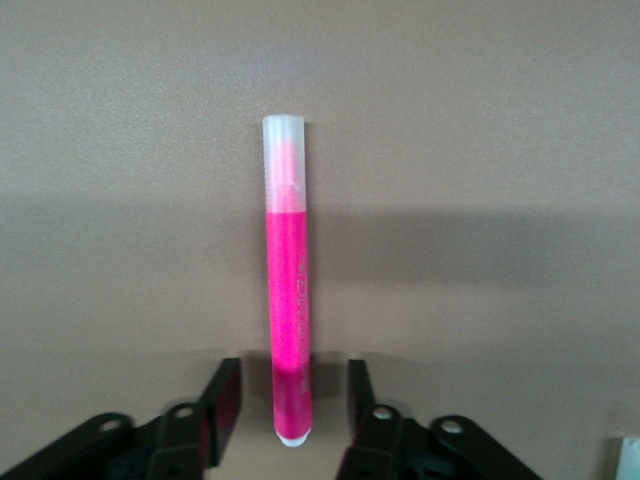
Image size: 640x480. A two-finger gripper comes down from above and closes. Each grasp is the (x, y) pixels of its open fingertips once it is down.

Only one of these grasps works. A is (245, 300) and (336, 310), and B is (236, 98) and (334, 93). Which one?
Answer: A

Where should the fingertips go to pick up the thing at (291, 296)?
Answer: [[244, 286], [336, 286]]

